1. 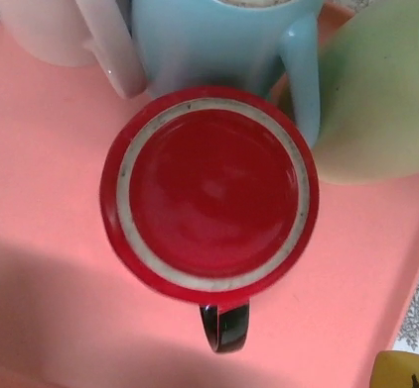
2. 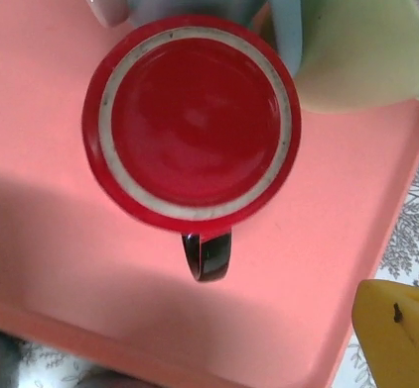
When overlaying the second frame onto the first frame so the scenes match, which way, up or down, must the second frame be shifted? Down
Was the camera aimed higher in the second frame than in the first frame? No
